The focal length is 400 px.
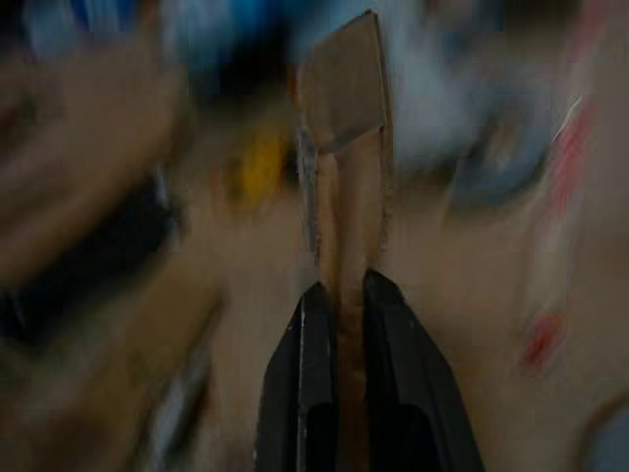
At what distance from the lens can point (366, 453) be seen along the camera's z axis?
83mm

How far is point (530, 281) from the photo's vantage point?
152 millimetres

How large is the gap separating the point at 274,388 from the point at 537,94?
202 millimetres

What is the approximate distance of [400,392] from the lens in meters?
0.068

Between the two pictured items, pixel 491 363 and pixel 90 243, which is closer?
pixel 491 363

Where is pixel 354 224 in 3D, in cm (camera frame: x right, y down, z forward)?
(1.1, -0.3, 11.0)

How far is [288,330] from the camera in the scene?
8.5cm

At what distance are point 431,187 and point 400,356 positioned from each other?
124 millimetres

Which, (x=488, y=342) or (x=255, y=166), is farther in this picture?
(x=255, y=166)

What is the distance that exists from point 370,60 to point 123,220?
0.189 meters

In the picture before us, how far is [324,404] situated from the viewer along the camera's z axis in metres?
0.067

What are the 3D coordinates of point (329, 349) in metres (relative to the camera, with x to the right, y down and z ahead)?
(0.003, 0.022, 0.078)

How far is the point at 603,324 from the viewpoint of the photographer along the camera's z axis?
135 mm

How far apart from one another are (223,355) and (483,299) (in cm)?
11.3

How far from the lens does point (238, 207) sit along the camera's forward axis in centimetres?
23.7

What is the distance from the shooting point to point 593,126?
0.596 feet

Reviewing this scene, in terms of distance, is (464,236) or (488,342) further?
(464,236)

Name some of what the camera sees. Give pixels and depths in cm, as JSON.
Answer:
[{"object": "brown cardboard strip", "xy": [347, 107], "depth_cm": 12.4}]
